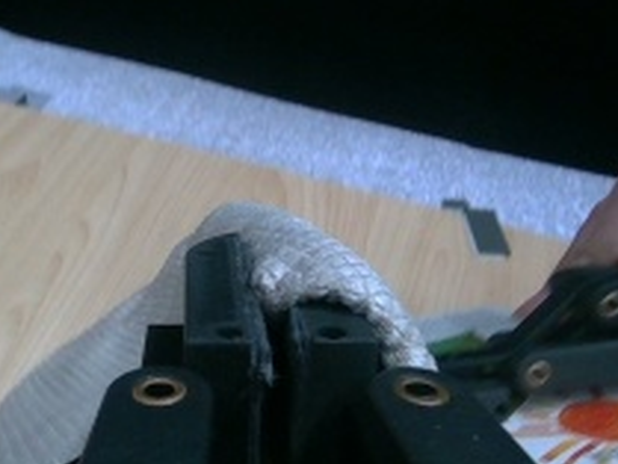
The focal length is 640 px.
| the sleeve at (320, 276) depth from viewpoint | 10 centimetres |
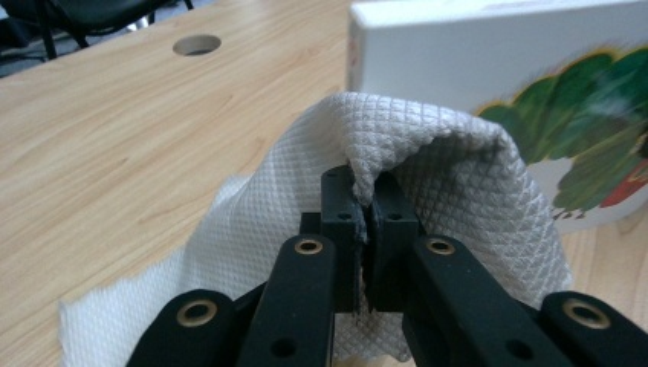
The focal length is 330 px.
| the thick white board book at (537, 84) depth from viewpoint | 11 centimetres |
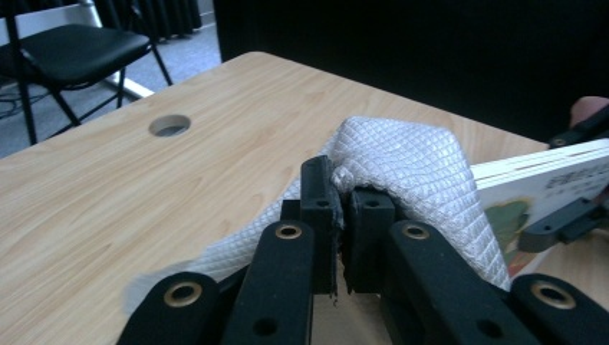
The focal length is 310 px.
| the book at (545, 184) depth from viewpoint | 15 centimetres |
